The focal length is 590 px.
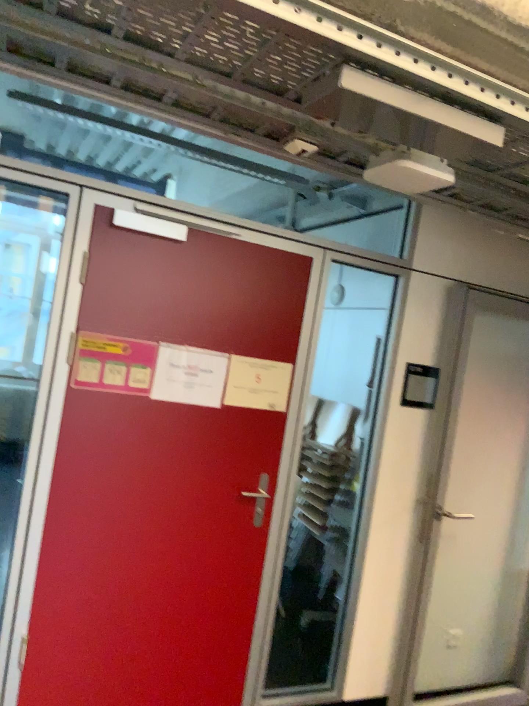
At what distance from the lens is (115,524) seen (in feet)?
7.46

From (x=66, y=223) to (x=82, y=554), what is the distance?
48.8 inches

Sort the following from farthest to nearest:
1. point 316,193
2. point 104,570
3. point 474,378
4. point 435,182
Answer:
point 316,193 → point 474,378 → point 104,570 → point 435,182

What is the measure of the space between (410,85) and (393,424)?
178 cm

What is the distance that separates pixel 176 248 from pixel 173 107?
67cm

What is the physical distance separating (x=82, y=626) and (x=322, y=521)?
245 cm

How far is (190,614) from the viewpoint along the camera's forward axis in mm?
2420

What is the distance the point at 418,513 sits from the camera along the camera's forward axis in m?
2.81

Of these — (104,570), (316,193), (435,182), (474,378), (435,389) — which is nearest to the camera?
(435,182)

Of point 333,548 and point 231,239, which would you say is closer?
point 231,239

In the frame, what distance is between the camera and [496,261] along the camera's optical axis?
116 inches

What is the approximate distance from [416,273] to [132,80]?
1.68 metres

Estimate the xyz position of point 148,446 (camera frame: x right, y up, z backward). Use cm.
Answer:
(-45, -40, -231)

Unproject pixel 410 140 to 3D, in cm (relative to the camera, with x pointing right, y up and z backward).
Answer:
(37, 51, -148)

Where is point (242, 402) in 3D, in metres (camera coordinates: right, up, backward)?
(-0.09, -0.24, -2.47)

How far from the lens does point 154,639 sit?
236 centimetres

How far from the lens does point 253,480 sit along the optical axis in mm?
2512

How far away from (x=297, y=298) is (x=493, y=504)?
156 centimetres

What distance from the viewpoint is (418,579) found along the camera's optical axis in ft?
9.02

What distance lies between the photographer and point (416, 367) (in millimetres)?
2803

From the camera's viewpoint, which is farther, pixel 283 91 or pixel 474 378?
pixel 474 378

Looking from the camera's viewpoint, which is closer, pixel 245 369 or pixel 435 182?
pixel 435 182

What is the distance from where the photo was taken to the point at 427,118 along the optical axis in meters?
1.36
